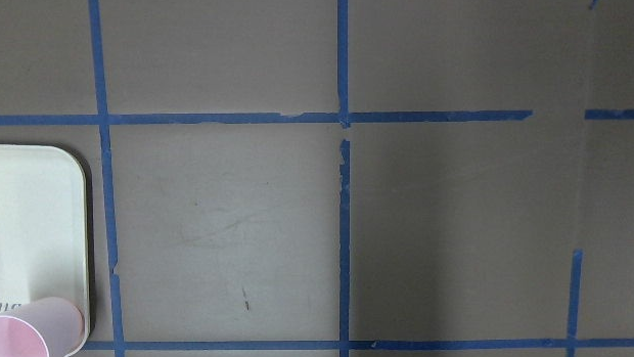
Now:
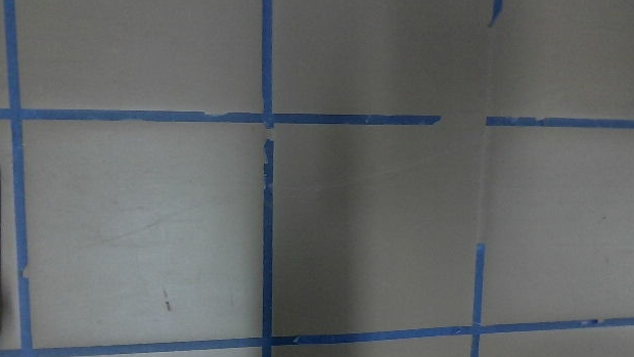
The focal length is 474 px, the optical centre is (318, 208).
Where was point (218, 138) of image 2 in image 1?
[294, 139]
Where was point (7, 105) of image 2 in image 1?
[95, 111]
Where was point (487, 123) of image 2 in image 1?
[586, 117]
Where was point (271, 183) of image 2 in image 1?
[348, 184]
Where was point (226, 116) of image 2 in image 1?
[302, 116]
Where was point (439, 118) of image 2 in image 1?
[530, 112]
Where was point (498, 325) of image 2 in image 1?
[596, 338]
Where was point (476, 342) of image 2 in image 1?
[570, 356]
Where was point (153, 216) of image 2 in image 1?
[232, 217]
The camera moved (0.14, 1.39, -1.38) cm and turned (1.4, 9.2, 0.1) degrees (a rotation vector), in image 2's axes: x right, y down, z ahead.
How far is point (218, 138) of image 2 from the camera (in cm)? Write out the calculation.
Match in image 1: (294, 139)
Lens distortion: small
Without the rotation = (294, 139) rotated by (-1.4, -9.2, -0.1) degrees = (216, 150)
Disparity in y = 150 - 138 = 12 px
Pixels from centre = 150 - 208 = -58 px
Depth = (focal length * move down - pixels from centre * move ahead) / disparity = (474 * 1.39 - (-58) * (-1.38)) / 12 = (658.86 - 80.04) / 12 = 578.82 / 12 = 48.2 cm
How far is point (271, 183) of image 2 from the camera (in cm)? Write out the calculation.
Match in image 1: (348, 184)
Lens distortion: small
Without the rotation = (348, 184) rotated by (-1.4, -9.2, -0.1) degrees = (272, 196)
Disparity in y = 196 - 183 = 13 px
Pixels from centre = 196 - 208 = -12 px
Depth = (focal length * move down - pixels from centre * move ahead) / disparity = (474 * 1.39 - (-12) * (-1.38)) / 13 = (658.86 - 16.56) / 13 = 642.3 / 13 = 49.4 cm
